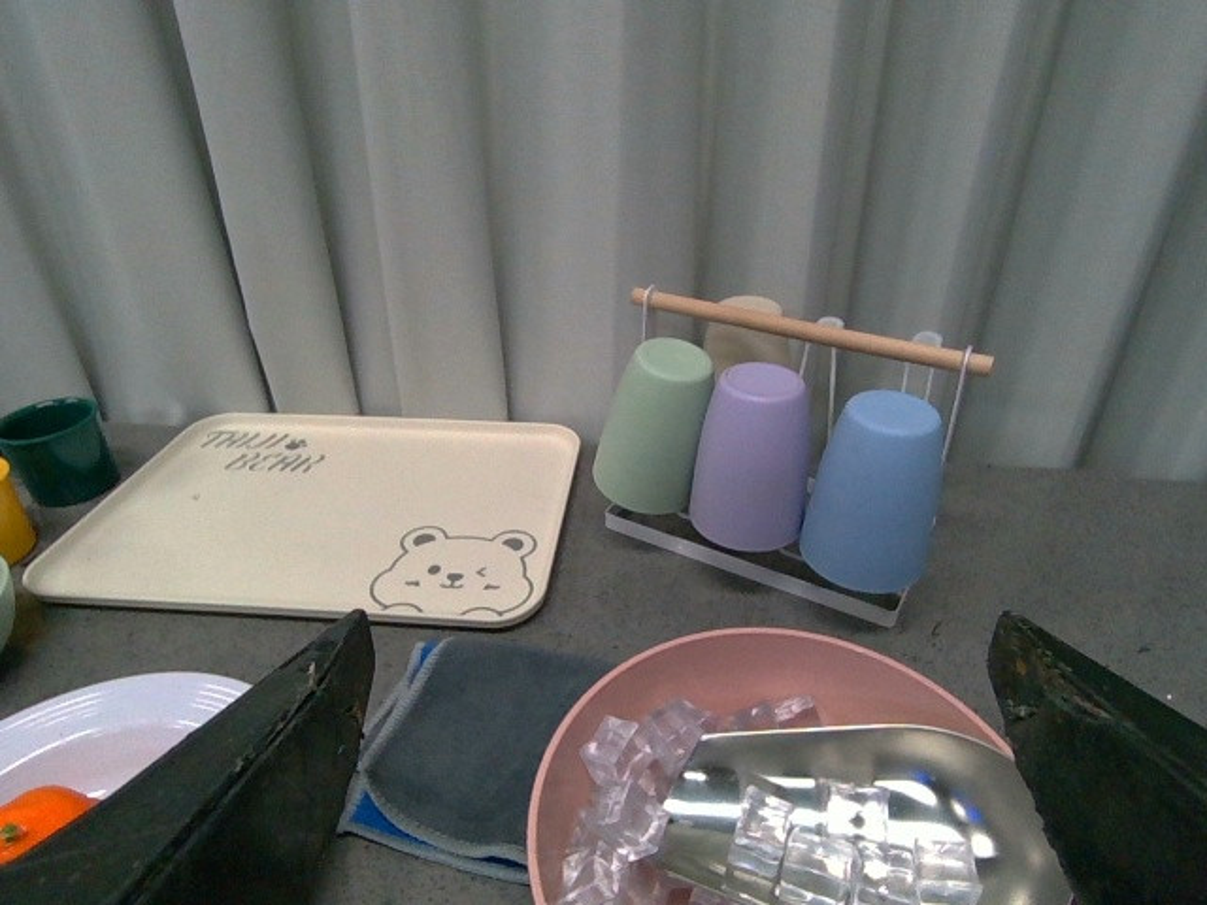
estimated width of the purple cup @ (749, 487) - 6.9 cm
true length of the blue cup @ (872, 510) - 12.0 cm
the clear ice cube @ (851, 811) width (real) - 2.4 cm
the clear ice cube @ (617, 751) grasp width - 2.8 cm
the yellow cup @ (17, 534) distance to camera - 57.3 cm
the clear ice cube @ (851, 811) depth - 28.7 cm
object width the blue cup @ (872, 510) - 7.1 cm
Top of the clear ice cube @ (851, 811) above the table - 9.7 cm
